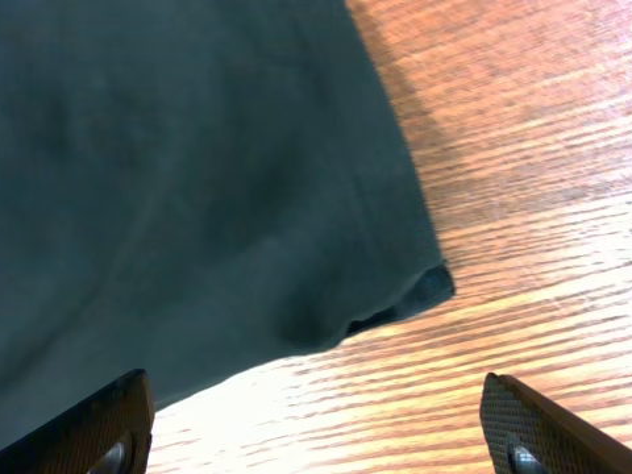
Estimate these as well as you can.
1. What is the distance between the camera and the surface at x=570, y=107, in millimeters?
It's about 109mm away.
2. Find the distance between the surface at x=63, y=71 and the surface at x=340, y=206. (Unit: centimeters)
I get 8.7cm.
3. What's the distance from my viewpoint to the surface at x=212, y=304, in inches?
Estimated at 5.4in.
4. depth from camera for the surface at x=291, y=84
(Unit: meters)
The depth is 0.113m.
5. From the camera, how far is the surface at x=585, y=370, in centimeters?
Maybe 13.6cm.
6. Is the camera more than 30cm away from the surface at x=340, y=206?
No
